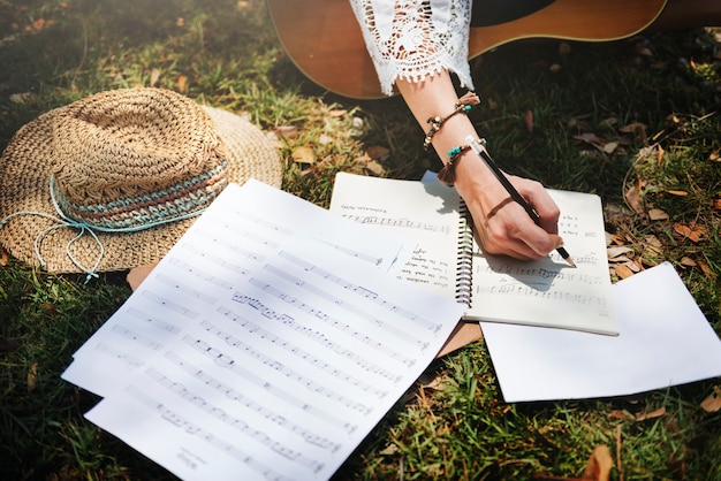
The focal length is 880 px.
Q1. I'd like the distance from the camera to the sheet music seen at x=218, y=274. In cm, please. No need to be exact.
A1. 79

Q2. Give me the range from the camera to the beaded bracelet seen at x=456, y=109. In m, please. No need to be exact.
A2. 0.82

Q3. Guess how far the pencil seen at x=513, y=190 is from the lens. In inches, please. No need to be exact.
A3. 30

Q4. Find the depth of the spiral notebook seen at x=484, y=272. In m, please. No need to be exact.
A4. 0.80

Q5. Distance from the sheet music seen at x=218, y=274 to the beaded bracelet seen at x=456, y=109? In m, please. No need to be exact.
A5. 0.27

